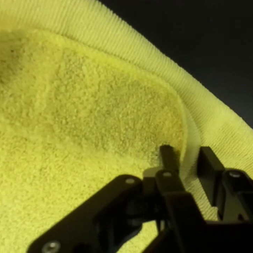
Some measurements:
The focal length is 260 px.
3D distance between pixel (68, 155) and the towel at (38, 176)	2.3 centimetres
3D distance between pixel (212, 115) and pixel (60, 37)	10.1 centimetres
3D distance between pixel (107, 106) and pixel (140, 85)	2.3 centimetres
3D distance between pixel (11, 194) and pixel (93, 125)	6.8 centimetres
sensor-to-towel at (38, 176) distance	16.3 centimetres
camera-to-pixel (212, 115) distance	16.2 centimetres
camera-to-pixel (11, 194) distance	16.4 centimetres
